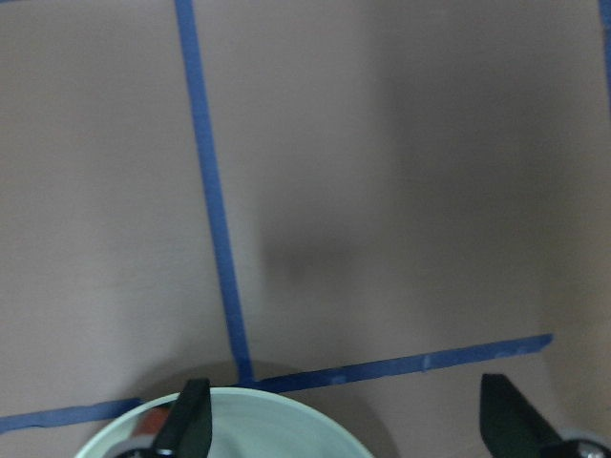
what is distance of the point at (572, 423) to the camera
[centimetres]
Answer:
Approximately 27.1 cm.
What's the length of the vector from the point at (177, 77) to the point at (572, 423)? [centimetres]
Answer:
Approximately 31.3 cm.
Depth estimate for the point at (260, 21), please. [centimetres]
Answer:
Approximately 25.1 cm.
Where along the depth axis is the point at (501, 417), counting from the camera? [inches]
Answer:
Approximately 5.1 in.
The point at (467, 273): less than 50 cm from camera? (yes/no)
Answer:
Yes.
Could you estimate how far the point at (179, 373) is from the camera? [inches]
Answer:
Approximately 10.1 in.
